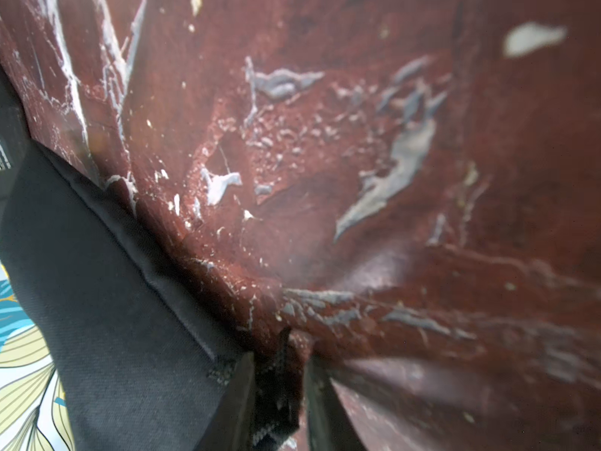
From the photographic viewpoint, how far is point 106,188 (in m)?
0.181

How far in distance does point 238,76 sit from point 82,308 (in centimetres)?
14.1

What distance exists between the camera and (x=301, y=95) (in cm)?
6.0

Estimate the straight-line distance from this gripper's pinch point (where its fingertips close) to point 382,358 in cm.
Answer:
3.9

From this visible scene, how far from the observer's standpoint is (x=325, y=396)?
0.242ft

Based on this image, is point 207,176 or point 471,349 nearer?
point 471,349

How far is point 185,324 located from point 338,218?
3.59 inches

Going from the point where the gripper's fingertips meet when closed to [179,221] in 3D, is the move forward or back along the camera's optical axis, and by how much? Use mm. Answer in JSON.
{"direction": "forward", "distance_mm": 29}

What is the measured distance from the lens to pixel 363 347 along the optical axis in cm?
8.1

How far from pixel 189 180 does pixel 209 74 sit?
4.4cm

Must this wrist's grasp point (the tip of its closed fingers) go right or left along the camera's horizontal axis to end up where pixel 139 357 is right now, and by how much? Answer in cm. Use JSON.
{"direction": "left", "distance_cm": 6.8}

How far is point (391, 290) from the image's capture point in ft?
0.220

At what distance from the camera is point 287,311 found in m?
0.098

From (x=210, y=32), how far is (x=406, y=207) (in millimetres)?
68

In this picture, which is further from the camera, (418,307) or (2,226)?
(2,226)

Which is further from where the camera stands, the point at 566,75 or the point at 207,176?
the point at 207,176

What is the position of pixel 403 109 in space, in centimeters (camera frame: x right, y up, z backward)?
(1.9, 2.0, -5.0)

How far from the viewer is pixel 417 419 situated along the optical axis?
7.9cm

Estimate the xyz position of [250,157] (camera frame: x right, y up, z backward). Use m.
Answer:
(-0.016, 0.020, -0.078)

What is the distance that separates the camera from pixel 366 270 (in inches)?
2.72

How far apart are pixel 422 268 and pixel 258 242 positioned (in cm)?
5.4

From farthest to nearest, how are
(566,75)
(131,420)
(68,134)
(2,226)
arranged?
(68,134) > (2,226) > (131,420) > (566,75)

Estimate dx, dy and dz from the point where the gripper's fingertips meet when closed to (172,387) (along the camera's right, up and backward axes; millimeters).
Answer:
(-48, -18, -13)

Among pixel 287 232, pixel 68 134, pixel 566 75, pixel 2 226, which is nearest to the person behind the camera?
pixel 566 75

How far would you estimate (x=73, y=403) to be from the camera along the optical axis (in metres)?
0.120

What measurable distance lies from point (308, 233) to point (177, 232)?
8.9 centimetres

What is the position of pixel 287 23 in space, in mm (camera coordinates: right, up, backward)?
(-3, 42, -55)
